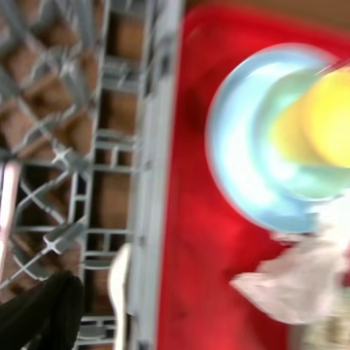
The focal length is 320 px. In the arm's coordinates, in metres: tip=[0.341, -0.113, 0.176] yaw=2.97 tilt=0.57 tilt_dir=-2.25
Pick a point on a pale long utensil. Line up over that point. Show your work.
Pale long utensil: at (4, 228)
Spot straight below the gripper: (155, 220)
Offset right in the image ~ -0.107 m
Offset up in the image ~ 0.000 m
Image right, in the arm's axes = (cos(yaw), sin(yaw)) = (cos(2.97), sin(2.97)) = (-0.985, 0.171)
Image up, in the arm's axes = (-sin(yaw), cos(yaw)) = (-0.171, -0.985)
Move = offset right * image right + offset up * image up = -0.107 * (-0.985, 0.171) + 0.000 * (-0.171, -0.985) = (0.105, -0.018) m
New position = tip + move = (0.341, -0.113) + (0.105, -0.018) = (0.446, -0.131) m
Distance to move = sqrt(0.105**2 + (-0.018)**2) = 0.107 m
Already lined up (within 0.02 m)? 0.107 >= 0.02, so no
